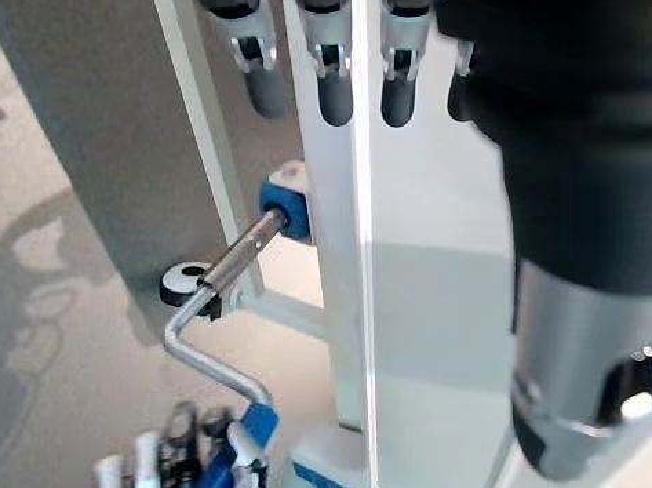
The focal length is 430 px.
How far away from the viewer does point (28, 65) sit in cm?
50.8

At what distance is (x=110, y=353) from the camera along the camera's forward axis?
66.9cm

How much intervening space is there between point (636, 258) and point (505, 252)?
161mm

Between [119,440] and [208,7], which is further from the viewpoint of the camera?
[119,440]

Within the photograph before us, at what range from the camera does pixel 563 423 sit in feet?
0.267

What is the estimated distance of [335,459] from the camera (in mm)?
465

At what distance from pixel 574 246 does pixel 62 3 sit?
617 mm

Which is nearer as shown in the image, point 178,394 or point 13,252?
point 13,252

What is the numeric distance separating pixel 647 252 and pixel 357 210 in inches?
7.77

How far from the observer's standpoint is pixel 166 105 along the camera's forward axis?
0.640m

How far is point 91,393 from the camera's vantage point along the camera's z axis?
662mm

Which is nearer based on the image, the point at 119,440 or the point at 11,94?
the point at 11,94

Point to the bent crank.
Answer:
(215, 364)

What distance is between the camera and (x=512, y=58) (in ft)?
0.179

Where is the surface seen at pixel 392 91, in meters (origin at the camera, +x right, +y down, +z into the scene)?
(0.027, -0.061, 0.173)

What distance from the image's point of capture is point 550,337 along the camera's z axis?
7.2 cm

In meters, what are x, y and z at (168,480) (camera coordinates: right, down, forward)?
(-0.084, 0.129, 0.241)

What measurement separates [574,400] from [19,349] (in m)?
0.662
